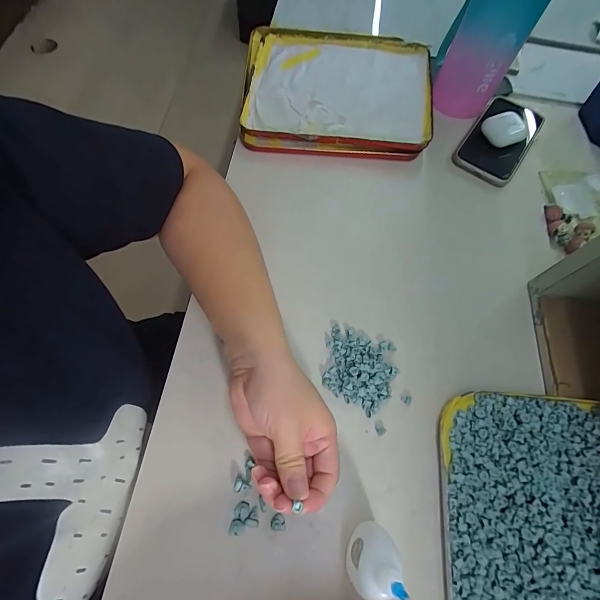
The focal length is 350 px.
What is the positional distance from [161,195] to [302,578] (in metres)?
0.36

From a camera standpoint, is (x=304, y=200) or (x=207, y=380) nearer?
(x=207, y=380)

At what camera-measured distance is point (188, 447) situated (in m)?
0.32

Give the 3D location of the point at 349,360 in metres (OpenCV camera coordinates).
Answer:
(0.048, 0.059, 0.340)

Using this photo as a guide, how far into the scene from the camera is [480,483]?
0.968 feet

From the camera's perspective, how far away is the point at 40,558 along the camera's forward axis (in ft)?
0.72

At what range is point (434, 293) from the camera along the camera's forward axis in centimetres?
50.5

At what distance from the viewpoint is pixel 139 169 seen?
0.33 meters

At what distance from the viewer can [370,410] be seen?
0.33 metres

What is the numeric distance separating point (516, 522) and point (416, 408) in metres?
0.11

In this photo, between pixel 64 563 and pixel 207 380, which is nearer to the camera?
pixel 64 563

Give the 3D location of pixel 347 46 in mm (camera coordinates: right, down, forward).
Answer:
(74, -399, 546)

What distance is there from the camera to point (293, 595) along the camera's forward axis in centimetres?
26.9

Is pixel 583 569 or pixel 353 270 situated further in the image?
pixel 353 270

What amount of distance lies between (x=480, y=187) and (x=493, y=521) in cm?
37.9

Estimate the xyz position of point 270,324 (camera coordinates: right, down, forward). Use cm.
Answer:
(-2.4, 2.1, 28.8)

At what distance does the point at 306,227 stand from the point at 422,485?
34.5 centimetres

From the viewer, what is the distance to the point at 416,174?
1.533 feet

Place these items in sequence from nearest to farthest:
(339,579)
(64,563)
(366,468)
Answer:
(64,563)
(339,579)
(366,468)

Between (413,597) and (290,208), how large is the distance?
0.44m

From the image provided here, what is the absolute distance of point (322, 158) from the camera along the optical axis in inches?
17.97

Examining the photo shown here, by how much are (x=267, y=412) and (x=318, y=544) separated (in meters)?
0.13

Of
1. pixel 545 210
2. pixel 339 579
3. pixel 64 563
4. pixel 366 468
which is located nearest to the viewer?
pixel 64 563
